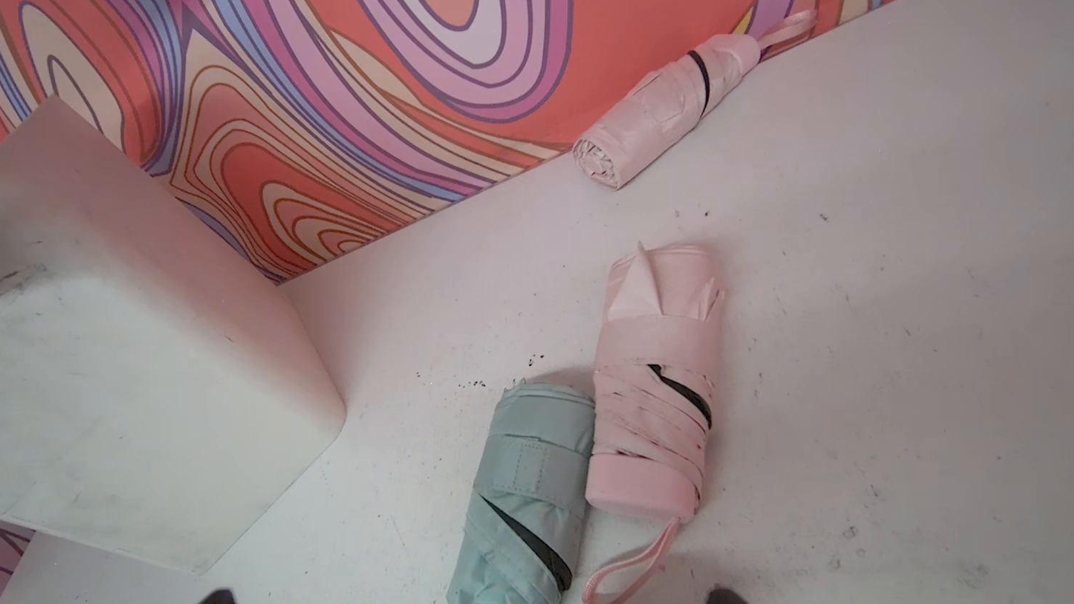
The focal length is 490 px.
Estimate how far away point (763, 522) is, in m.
0.242
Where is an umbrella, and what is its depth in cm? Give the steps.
Position in the image: (525, 515)
Edge pixels: (455, 572), (559, 602)
Span in pixels = √((559 − 455)² + (602 − 572)²) = 108 px
Physical span ≈ 6.1 cm
Distance from the camera = focal length × physical span ÷ span in pixels = 490 × 6.1 ÷ 108 = 27.7 cm
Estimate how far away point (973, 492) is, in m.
0.210
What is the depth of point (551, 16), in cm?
44.1
